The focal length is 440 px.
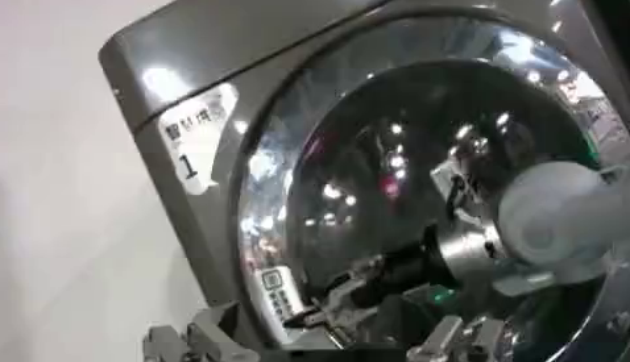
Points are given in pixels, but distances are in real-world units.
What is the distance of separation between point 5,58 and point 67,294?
2.459 feet

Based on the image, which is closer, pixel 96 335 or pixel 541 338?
pixel 541 338

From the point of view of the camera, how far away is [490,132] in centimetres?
65.9

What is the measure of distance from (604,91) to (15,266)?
4.948 feet

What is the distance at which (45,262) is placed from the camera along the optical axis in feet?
4.155

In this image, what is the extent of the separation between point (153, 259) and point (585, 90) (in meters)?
1.149

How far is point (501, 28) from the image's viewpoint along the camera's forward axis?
63.3 centimetres

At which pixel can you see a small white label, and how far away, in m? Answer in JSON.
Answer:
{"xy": [276, 290], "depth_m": 0.593}

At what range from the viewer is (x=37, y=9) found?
52.75 inches

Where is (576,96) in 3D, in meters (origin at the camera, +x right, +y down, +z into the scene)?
(0.368, -0.118, 0.629)

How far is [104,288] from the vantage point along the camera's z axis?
1.268m

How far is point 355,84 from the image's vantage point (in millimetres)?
624

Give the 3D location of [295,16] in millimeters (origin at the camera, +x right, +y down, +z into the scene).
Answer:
(-28, -232, 629)

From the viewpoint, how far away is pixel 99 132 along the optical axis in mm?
1313

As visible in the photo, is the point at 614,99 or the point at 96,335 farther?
the point at 96,335

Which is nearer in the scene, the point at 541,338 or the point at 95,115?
the point at 541,338

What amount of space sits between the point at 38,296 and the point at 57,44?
77.6 cm

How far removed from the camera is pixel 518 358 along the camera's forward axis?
2.205 feet
